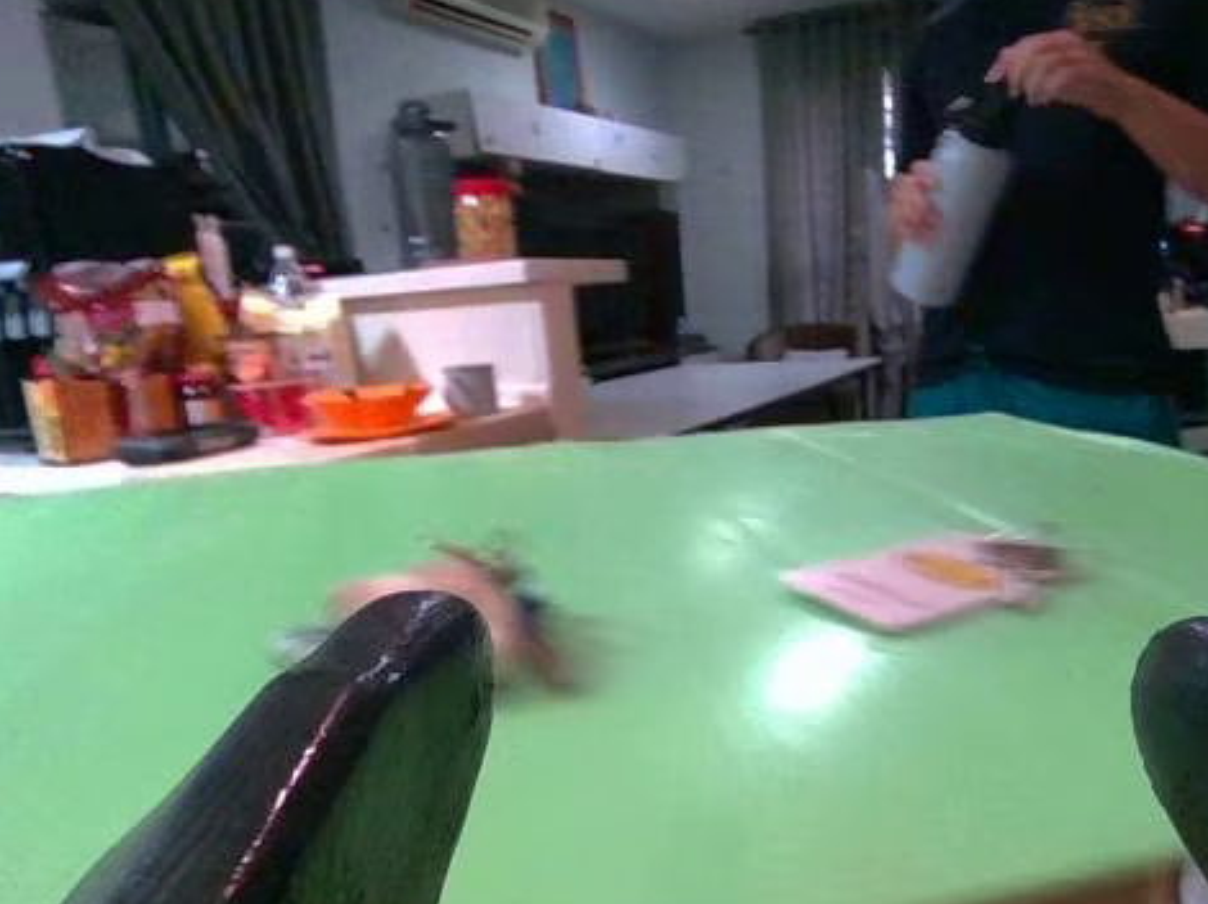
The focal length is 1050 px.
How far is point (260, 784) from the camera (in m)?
0.066
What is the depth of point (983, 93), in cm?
104.0
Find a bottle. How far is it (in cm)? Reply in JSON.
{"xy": [975, 150], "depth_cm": 104.8}
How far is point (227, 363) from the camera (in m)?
1.446
